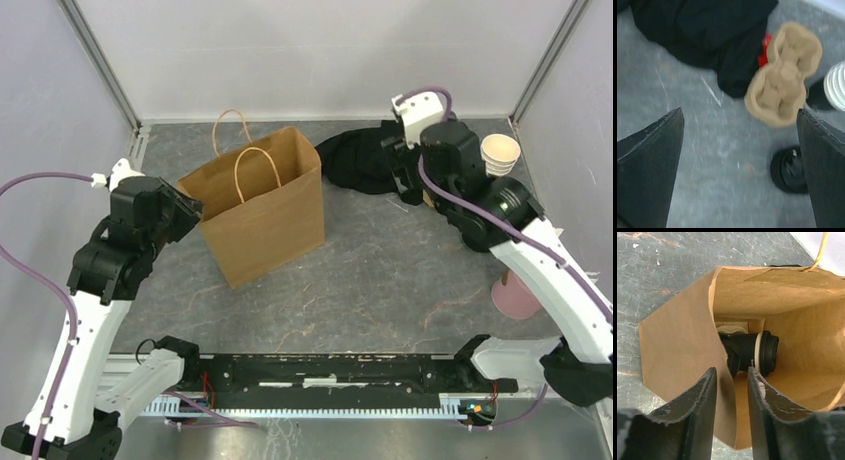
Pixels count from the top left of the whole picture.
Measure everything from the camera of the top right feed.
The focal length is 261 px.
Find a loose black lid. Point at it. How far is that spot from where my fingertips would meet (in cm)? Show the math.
Where the fingertips would meet: pixel (740, 114), depth ≈ 15.0 cm
Loose black lid: pixel (790, 171), depth ≈ 48.8 cm
Ahead = object depth − fingertip depth = 48.8 − 15.0 = 33.8 cm
Right of the fingertips ≈ 9.0 cm
Down from the fingertips ≈ 14.6 cm
Distance = √(ahead² + right² + down²) = √(33.8² + 9.0² + 14.6²) = 37.9 cm
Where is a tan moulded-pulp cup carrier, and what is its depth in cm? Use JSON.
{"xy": [783, 74], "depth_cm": 50.2}
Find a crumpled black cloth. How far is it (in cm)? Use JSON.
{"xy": [693, 11], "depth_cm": 48.4}
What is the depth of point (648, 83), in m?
0.488
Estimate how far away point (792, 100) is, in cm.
50.7
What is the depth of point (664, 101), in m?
0.488
